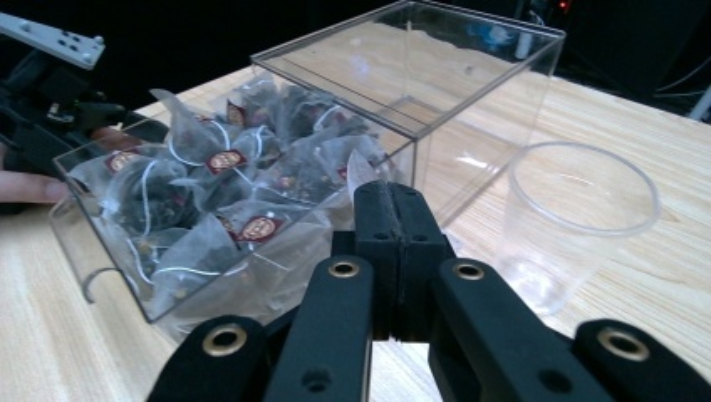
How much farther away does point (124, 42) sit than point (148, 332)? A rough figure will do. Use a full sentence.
In this image, point (124, 42) is behind point (148, 332) by roughly 71 centimetres.
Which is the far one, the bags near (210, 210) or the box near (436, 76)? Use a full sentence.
In this photo, of the bags near (210, 210) and the box near (436, 76), the more distant one is the box.
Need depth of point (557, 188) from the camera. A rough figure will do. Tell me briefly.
The z-distance from the camera to point (557, 188) is 22 centimetres.
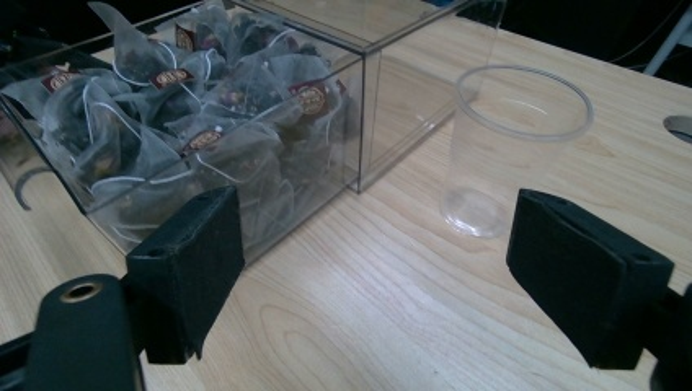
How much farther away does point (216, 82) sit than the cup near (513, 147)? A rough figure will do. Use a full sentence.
In this image, point (216, 82) is behind the cup near (513, 147) by roughly 4 centimetres.
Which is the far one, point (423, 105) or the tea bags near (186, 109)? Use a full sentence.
In this photo, of point (423, 105) and the tea bags near (186, 109), the more distant one is point (423, 105).
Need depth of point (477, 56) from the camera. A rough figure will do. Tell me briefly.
The z-distance from the camera to point (477, 56) is 30 centimetres.
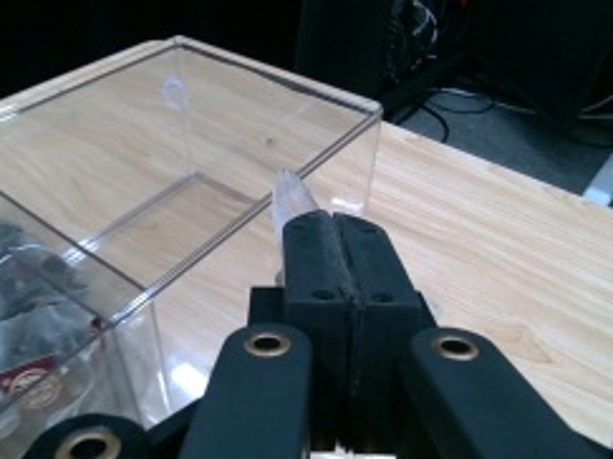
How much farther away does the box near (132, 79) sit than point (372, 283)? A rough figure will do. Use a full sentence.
In this image, the box near (132, 79) is behind point (372, 283) by roughly 25 centimetres.
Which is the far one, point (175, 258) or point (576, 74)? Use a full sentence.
In this photo, of point (175, 258) and point (576, 74), the more distant one is point (576, 74).
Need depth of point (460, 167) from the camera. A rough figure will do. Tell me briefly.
The z-distance from the camera to point (460, 167) is 46 centimetres.
